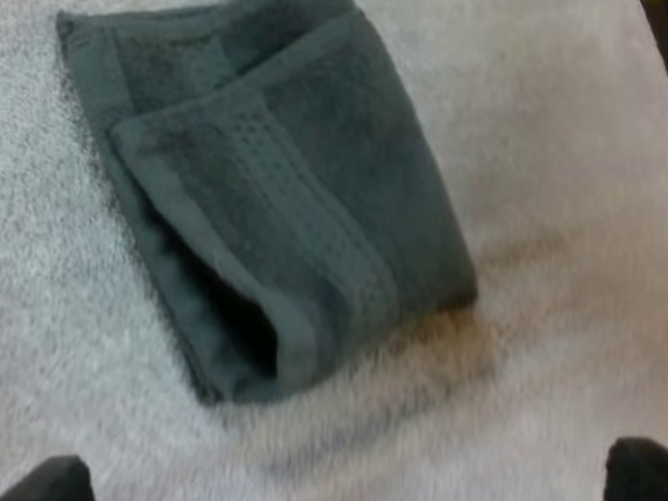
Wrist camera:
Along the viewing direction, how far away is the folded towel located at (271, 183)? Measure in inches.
Somewhere near 13.7 inches.
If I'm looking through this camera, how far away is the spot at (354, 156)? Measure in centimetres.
36.8 centimetres, roughly.
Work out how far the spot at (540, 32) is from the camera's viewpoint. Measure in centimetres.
Roughly 51.8 centimetres from the viewpoint.
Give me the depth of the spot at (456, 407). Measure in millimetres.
391 millimetres.
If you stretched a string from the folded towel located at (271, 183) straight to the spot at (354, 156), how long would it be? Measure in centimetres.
Close to 4.1 centimetres.
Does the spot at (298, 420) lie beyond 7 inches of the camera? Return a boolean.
true
